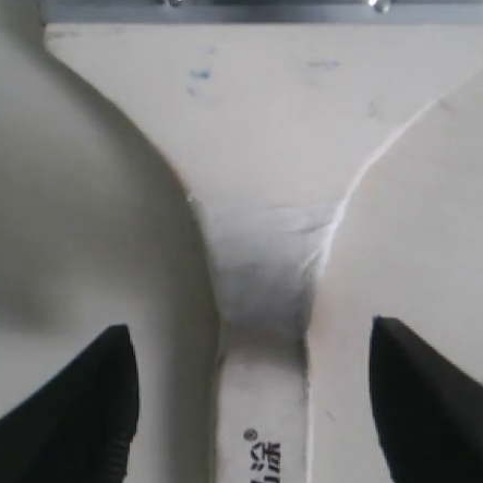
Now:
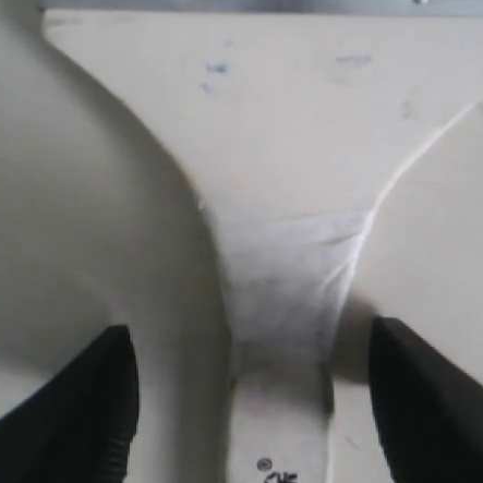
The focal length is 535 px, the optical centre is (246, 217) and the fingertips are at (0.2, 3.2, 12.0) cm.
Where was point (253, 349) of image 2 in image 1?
[239, 329]
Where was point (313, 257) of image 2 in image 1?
[291, 244]
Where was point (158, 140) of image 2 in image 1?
[148, 140]
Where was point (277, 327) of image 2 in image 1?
[260, 308]
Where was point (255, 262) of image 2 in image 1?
[239, 249]
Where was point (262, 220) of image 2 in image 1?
[244, 211]
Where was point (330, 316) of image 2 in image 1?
[307, 297]
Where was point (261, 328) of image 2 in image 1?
[246, 309]
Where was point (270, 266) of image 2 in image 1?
[253, 252]
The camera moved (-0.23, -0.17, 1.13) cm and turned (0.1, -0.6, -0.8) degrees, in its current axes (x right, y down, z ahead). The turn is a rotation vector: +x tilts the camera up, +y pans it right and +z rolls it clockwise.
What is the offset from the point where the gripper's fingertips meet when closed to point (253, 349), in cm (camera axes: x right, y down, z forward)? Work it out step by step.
Match in image 1: (239, 329)
Lens distortion: small
Without the rotation = (239, 329) rotated by (-0.1, 0.6, 0.8) degrees = (243, 330)
Shift in y = 330 - 349 = -19 px
Pixels from centre = 330 - 217 = 113 px
Depth = (focal length · move down - pixels from centre · move ahead) / shift = (535 · (-0.17) - 113 · 1.13) / (-19) = (-90.95 - 127.69) / (-19) = -218.64 / (-19) = 11.5 cm
Right of the camera = (x - centre x) · depth / focal length = (253 - 246) · 11.5 / 535 = 0.2 cm
Down from the camera = (y - centre y) · depth / focal length = (349 - 217) · 11.5 / 535 = 2.8 cm
Offset = (right, down, depth) - fingertips = (0.2, 2.8, 11.5) - (0.2, 3.2, 12.0) = (0.0, -0.4, -0.5) cm
Between the fingers? yes
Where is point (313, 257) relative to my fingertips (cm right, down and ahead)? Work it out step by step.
Match in image 1: (291, 244)
Lens distortion: small
Without the rotation = (291, 244) rotated by (-0.1, 0.6, 0.8) degrees = (296, 246)
Shift in x = 296 - 313 = -17 px
Pixels from centre = 296 - 246 = 50 px
Depth = (focal length · move right - pixels from centre · move ahead) / shift = (535 · (-0.23) - 50 · 1.13) / (-17) = (-123.05 - 56.5) / (-17) = -179.55 / (-17) = 10.6 cm
Right of the camera = (x - centre x) · depth / focal length = (313 - 246) · 10.6 / 535 = 1.3 cm
Down from the camera = (y - centre y) · depth / focal length = (257 - 217) · 10.6 / 535 = 0.8 cm
Offset = (right, down, depth) - fingertips = (1.3, 0.8, 10.6) - (0.2, 3.2, 12.0) = (1.1, -2.4, -1.4) cm
Between the fingers? no
